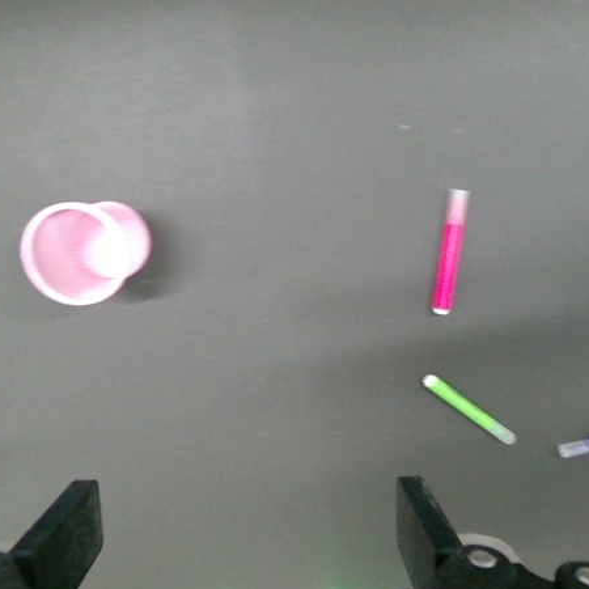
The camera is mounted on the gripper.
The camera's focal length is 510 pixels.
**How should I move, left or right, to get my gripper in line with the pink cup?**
left

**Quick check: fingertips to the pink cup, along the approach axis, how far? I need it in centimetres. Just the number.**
37.3

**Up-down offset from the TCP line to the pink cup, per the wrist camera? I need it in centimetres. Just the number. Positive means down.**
-10.3

